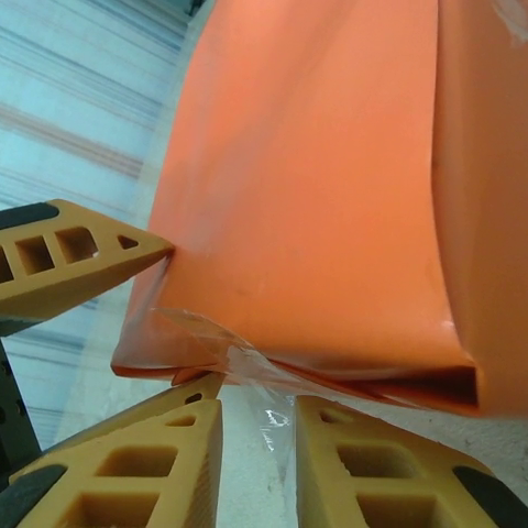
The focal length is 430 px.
**How far is the paper at (315, 165) laterally from where the fingertips are, in cm?**
1.0 cm to the right.

**what's the forward distance to the paper at (315, 165) from the fingertips along the gripper's pointing direction
Give it in cm.**
1.0 cm.

**How far above or below the gripper's pointing line is the paper at (315, 165) in the wrist camera image?
(1) 5.3 cm up
(2) 5.3 cm down**
(1)

